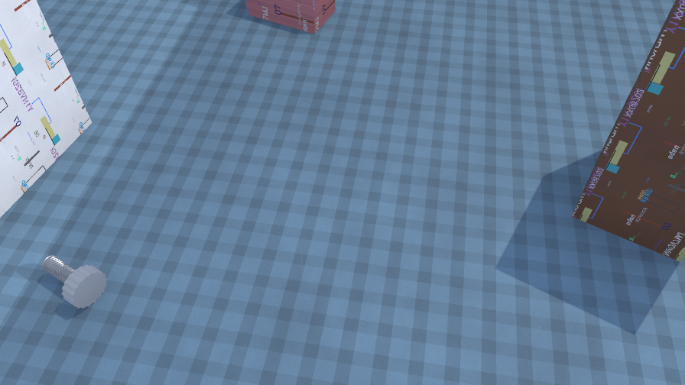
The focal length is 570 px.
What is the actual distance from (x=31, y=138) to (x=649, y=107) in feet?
1.265

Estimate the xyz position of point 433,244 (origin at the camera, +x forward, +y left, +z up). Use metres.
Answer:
(0.367, -0.059, -0.033)

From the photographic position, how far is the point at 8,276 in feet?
1.155

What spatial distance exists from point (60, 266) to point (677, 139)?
35.6cm

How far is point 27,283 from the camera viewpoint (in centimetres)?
34.8

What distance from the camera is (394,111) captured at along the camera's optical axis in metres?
0.450

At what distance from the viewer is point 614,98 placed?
1.510 feet

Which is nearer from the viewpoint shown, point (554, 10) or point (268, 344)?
point (268, 344)

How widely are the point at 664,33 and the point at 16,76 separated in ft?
1.227

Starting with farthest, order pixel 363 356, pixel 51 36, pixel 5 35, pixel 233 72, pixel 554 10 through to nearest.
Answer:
1. pixel 554 10
2. pixel 233 72
3. pixel 51 36
4. pixel 5 35
5. pixel 363 356

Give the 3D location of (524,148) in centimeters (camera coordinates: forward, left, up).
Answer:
(42.3, -13.6, 3.3)

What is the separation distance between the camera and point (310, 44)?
0.509 metres

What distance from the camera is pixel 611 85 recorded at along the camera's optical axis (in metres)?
0.470

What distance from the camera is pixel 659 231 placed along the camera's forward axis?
35.0 cm

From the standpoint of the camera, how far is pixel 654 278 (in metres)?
0.350

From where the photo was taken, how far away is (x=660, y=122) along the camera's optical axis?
0.303 meters

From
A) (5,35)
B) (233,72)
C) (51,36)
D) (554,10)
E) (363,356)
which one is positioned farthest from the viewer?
(554,10)

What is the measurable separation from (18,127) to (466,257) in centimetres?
30.5

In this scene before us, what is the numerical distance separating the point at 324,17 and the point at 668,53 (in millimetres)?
319

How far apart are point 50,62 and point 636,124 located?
0.371 metres

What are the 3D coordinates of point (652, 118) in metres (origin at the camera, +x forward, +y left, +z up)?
(0.303, -0.166, 0.039)

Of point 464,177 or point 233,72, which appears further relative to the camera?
point 233,72
